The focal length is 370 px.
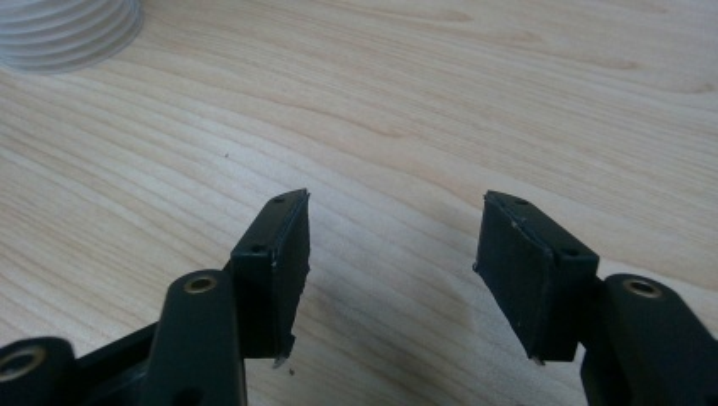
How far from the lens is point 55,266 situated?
0.118 meters

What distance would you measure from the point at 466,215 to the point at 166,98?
0.134 meters

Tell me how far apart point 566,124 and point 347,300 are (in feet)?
0.394

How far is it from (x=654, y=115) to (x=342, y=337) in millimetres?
164

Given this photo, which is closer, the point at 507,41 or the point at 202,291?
the point at 202,291

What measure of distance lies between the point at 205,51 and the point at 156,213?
0.294 feet

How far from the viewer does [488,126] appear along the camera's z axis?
15.5 cm

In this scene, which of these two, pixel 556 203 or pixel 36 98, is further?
pixel 36 98

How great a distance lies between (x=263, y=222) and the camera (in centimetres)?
8.1

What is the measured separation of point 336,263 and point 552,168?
93mm

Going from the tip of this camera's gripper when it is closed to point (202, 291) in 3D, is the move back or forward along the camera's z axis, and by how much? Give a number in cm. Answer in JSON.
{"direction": "back", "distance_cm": 4.8}

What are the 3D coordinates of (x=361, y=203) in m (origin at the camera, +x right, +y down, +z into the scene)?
(0.001, 0.000, 0.133)

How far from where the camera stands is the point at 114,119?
152mm

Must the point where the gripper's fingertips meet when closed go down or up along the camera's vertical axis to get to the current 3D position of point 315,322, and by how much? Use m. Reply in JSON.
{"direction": "down", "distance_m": 0.030}

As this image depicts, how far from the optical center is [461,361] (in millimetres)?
106

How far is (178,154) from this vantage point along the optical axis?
0.468 ft

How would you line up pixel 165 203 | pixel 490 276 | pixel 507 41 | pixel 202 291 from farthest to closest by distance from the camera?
pixel 507 41 > pixel 165 203 > pixel 490 276 > pixel 202 291

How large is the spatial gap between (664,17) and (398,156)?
0.182 metres

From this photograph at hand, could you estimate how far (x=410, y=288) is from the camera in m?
0.117

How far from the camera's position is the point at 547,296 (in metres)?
0.071

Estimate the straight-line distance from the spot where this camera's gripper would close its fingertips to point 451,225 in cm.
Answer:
2.9

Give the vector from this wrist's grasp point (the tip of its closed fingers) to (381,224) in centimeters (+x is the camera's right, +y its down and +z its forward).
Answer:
(-0.1, 0.1, 1.7)

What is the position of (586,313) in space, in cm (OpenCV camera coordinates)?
(4.4, 2.2, 7.1)

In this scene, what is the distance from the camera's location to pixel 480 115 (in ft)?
0.518

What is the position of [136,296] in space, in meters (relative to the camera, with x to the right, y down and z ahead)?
(-0.069, 0.029, 0.113)

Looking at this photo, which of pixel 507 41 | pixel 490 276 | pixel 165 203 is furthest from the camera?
pixel 507 41

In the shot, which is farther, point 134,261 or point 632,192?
point 632,192
